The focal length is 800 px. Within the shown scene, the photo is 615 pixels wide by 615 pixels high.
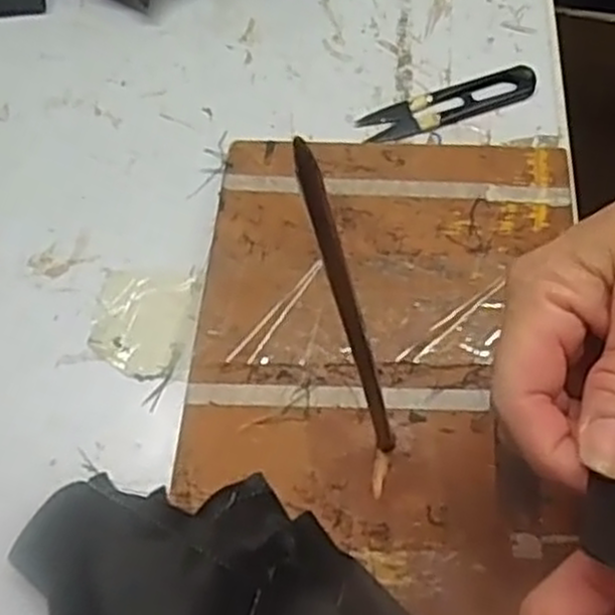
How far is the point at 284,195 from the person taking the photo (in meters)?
0.404

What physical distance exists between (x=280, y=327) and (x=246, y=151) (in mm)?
101

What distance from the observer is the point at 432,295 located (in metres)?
0.375

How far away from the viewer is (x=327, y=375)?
0.365 meters

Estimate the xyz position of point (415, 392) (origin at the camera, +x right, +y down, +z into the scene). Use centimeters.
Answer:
(4.8, 3.6, 35.7)

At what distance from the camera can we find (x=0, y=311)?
1.345 ft

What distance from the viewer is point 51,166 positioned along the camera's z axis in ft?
1.448

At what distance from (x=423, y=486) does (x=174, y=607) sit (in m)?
0.104

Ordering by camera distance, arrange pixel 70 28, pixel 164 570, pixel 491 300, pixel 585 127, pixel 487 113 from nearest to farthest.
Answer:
pixel 164 570 → pixel 491 300 → pixel 487 113 → pixel 70 28 → pixel 585 127

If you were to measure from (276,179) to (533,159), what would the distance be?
5.28 inches

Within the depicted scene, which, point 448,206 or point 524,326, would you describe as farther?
point 448,206

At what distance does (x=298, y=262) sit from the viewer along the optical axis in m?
0.388

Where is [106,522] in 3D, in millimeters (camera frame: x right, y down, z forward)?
(-78, 83, 347)

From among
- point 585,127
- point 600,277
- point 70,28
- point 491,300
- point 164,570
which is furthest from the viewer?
point 585,127

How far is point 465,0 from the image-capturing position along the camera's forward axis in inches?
18.03

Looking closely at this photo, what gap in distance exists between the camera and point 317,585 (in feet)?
1.055

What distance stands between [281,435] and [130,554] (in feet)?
0.236

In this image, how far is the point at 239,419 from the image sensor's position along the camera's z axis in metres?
0.364

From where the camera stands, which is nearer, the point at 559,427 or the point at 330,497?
the point at 559,427

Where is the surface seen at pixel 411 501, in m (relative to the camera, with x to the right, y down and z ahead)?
(0.044, 0.078, 0.341)

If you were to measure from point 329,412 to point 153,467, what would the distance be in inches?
3.12

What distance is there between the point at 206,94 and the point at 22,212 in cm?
11.5

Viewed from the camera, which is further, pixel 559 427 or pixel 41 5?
pixel 41 5
